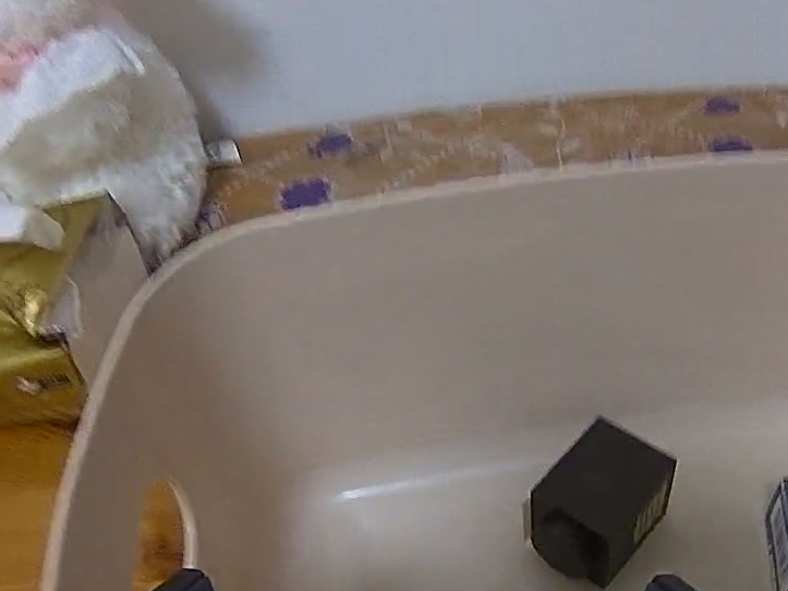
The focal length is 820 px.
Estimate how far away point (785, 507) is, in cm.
25.5
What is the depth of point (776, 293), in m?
0.262
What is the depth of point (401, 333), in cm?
26.2
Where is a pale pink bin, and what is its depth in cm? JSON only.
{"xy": [353, 389], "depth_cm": 27.7}
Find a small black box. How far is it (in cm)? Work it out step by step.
Location: (602, 497)
Endpoints: (549, 563), (647, 442)
Apparent span = √((647 - 549)² + (563 - 442)²) = 156 px
True span ≈ 5.2 cm
Depth = focal length · true span / apparent span = 820 · 5.2 / 156 = 27.3 cm
